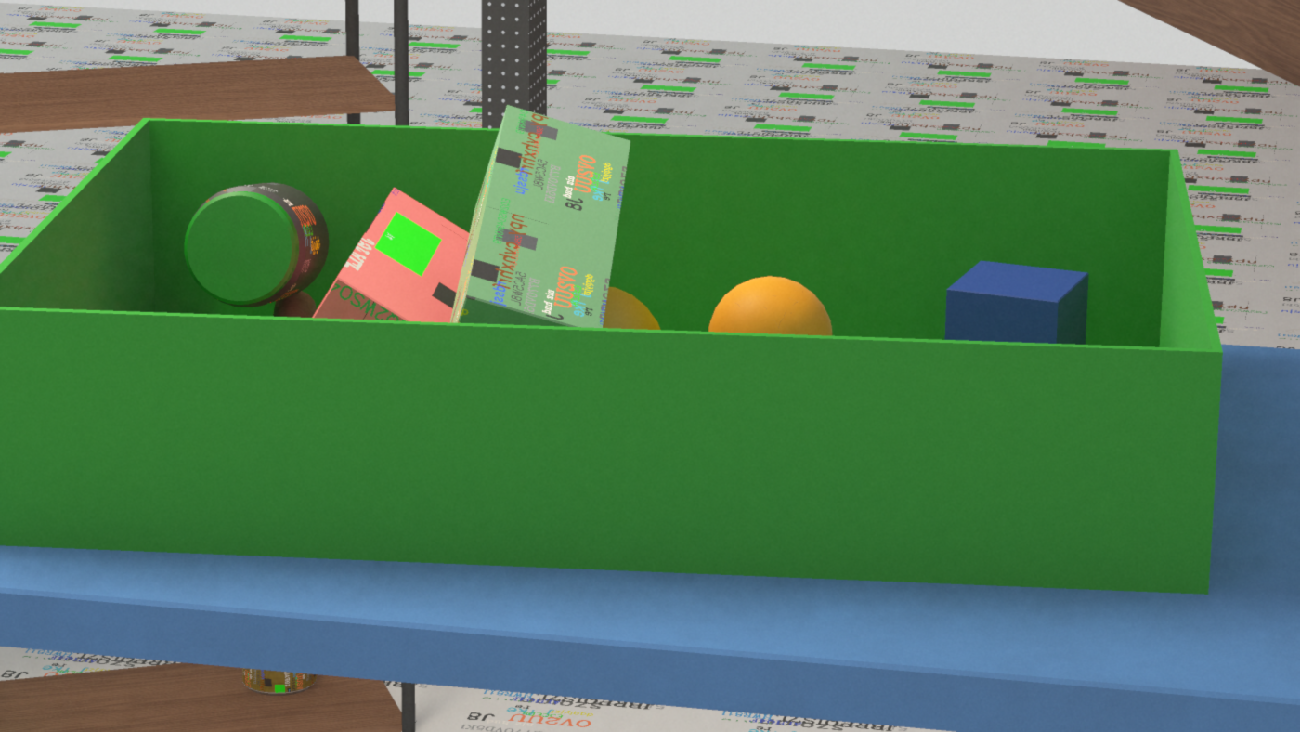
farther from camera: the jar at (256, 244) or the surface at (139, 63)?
surface at (139, 63)
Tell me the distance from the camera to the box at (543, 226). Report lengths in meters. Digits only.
1.8
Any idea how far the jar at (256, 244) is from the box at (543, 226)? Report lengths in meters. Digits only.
0.2
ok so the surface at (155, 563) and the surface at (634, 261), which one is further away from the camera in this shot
surface at (634, 261)
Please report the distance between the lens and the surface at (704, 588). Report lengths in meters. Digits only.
1.7
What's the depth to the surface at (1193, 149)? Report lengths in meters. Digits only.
5.8
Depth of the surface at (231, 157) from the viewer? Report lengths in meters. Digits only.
2.1
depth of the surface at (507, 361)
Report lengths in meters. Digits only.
1.7
